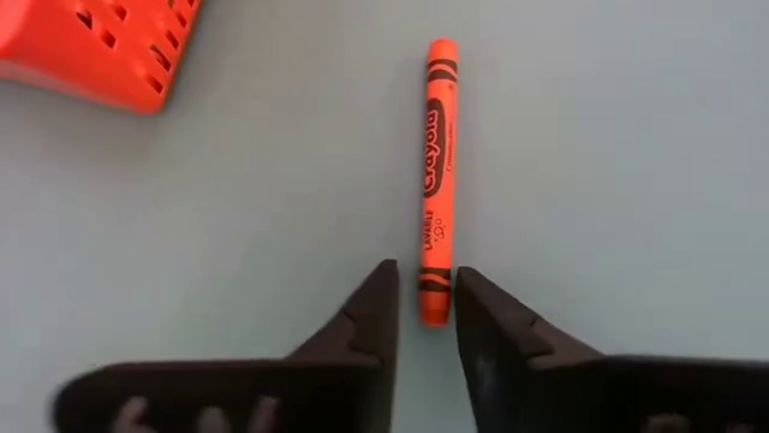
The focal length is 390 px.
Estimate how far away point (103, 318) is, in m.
0.107
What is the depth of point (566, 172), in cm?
11.6
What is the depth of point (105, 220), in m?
0.111
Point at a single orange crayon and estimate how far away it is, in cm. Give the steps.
Position in the image: (435, 181)
Opposite edges: (433, 325), (443, 39)
Size in the image = sqrt((443 - 433)^2 + (325 - 39)^2) = 286 px
Physical size: about 8.3 cm
Distance = focal length * physical size / size in the image = 390 * 8.3 / 286 = 11.3 cm
